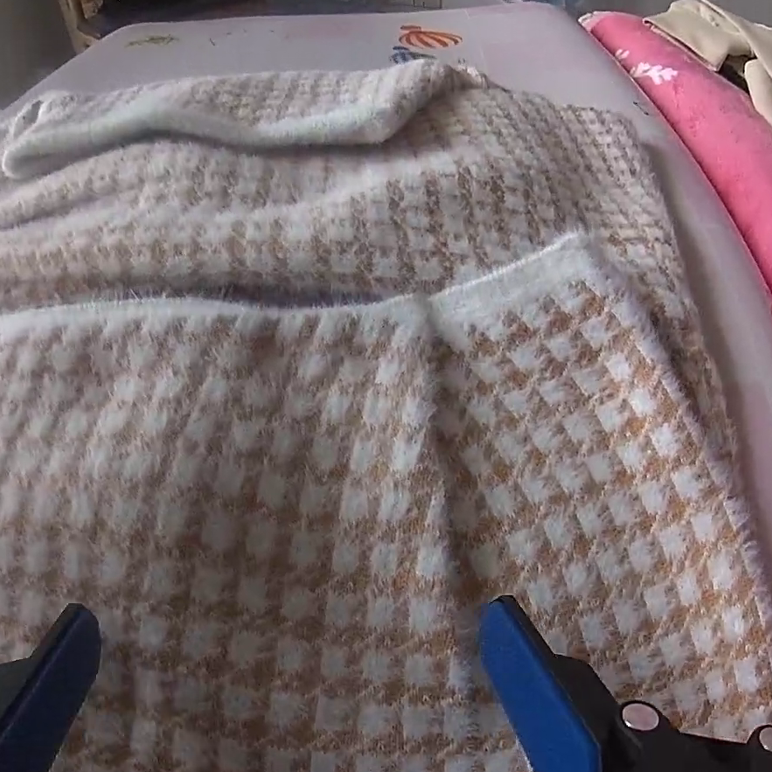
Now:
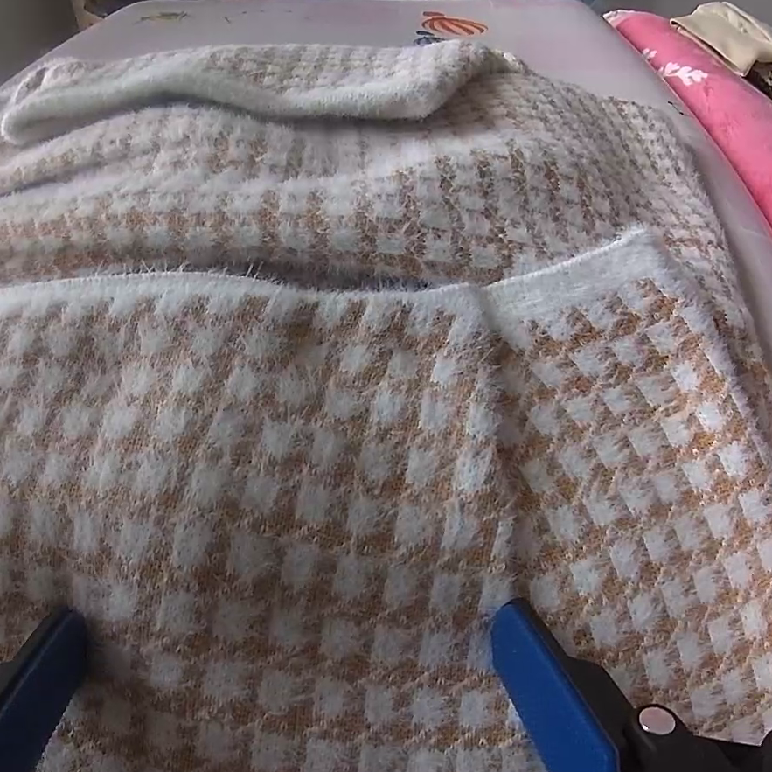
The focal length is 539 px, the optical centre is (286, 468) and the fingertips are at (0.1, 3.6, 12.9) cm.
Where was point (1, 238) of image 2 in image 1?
[6, 268]
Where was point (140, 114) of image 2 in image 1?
[126, 150]
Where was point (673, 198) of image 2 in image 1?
[625, 198]
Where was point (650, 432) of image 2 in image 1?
[584, 418]
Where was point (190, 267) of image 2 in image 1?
[171, 293]
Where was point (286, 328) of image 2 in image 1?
[252, 341]
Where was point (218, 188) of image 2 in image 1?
[194, 220]
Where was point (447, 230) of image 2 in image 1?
[393, 248]
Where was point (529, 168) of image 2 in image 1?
[475, 183]
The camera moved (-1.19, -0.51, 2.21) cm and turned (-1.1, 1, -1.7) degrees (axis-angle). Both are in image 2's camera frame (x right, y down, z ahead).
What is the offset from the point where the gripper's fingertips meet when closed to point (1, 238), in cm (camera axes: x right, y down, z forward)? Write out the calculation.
In image 1: (6, 268)
Lens distortion: too large to triangulate
Depth ≈ 15.9 cm
Right of the camera ≈ -10.1 cm
Down from the camera ≈ -8.2 cm
Offset = (right, down, depth) − fingertips = (-10.1, -8.2, 15.9) − (0.1, 3.6, 12.9) = (-10.2, -11.8, 3.0) cm
Between the fingers? no
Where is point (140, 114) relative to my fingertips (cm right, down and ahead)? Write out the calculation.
In image 1: (126, 150)
Lens distortion: large, but it mostly cancels out here
With the camera's turn undone = (126, 150) rotated by (1.1, -1, 1.7) degrees = (124, 129)
Shift in x = 124 − 140 = -16 px
Pixels from centre = 124 − 286 = -162 px
Depth = (focal length × move right − pixels from centre × move ahead) ÷ shift = (539 × (-1.19) − (-162) × 2.21) ÷ (-16) = (-641.41 − (-358.02)) ÷ (-16) = -283.39 ÷ (-16) = 17.7 cm
Right of the camera ≈ -5.9 cm
Down from the camera ≈ -14.2 cm
Offset = (right, down, depth) − fingertips = (-5.9, -14.2, 17.7) − (0.1, 3.6, 12.9) = (-6.0, -17.8, 4.8) cm
Between the fingers? no
